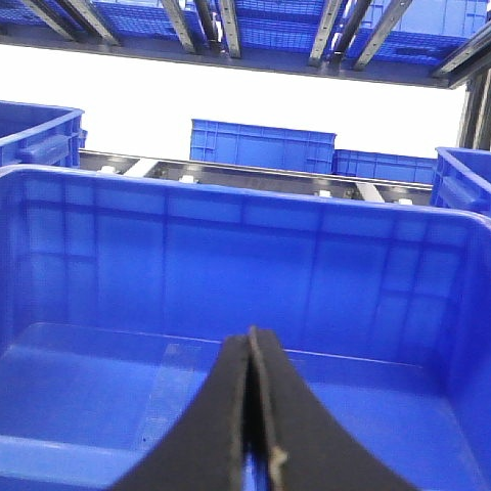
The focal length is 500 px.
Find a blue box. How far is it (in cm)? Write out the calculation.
Location: (221, 142)
Edges: (191, 139), (333, 154)
Size in the image = √((333 - 191)² + (154 - 139)²) = 143 px
Actual size ≈ 42.4 cm
Distance = focal length × actual size / size in the image = 500 × 42.4 / 143 = 148.3 cm
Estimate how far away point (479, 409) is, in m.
0.40
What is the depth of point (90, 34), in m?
2.03
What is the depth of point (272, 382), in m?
0.09
